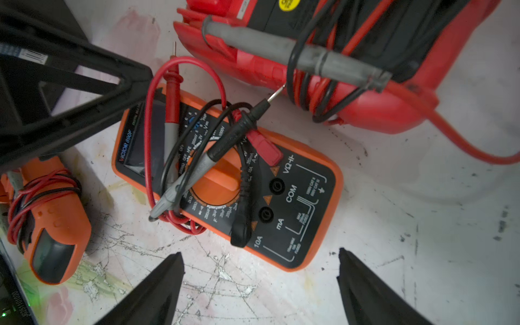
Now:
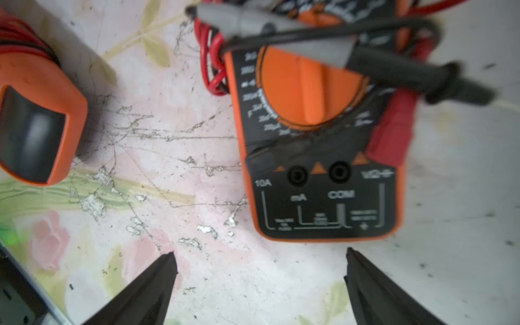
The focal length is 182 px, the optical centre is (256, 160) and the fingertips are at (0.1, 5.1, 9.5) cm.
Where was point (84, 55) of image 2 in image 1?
[96, 184]
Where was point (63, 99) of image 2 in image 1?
[75, 233]
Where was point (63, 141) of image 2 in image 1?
[72, 259]
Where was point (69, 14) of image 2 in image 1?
[90, 156]
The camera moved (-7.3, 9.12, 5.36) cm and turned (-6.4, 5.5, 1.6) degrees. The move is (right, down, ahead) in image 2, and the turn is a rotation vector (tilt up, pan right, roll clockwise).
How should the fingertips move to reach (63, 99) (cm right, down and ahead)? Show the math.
Match in image 1: (75, 233)
Lens distortion: small, but non-square pixels can throw off triangulation
Estimated depth ≈ 11.8 cm
Right of the camera ≈ -12.6 cm
Down from the camera ≈ -3.7 cm
Offset = (right, down, depth) - fingertips = (-12.6, -3.7, 11.8) - (0.1, 5.1, 9.5) = (-12.7, -8.8, 2.3) cm
Between the fingers? no
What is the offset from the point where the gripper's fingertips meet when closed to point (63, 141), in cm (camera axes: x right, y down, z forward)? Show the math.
Match in image 1: (72, 259)
Lens distortion: small, but non-square pixels can throw off triangulation
Estimated depth ≈ 12.5 cm
Right of the camera = (x - centre x) · depth / focal length = (63 - 256) · 12.5 / 182 = -13.3 cm
Down from the camera = (y - centre y) · depth / focal length = (141 - 160) · 12.5 / 182 = -1.3 cm
Offset = (right, down, depth) - fingertips = (-13.3, -1.3, 12.5) - (0.1, 5.1, 9.5) = (-13.4, -6.4, 3.0) cm
Between the fingers? no
